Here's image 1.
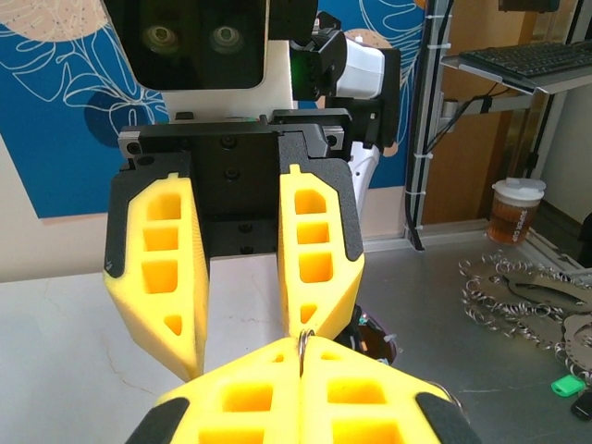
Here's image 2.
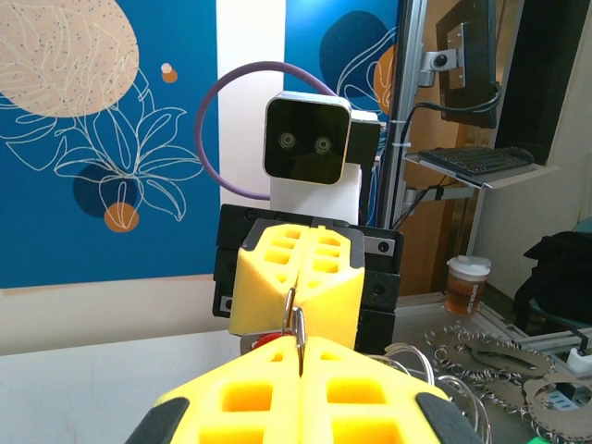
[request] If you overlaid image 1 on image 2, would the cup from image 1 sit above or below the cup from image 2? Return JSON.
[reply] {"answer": "above"}
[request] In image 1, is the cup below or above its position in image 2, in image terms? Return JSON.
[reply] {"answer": "above"}
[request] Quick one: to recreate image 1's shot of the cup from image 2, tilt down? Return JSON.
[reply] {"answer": "yes"}
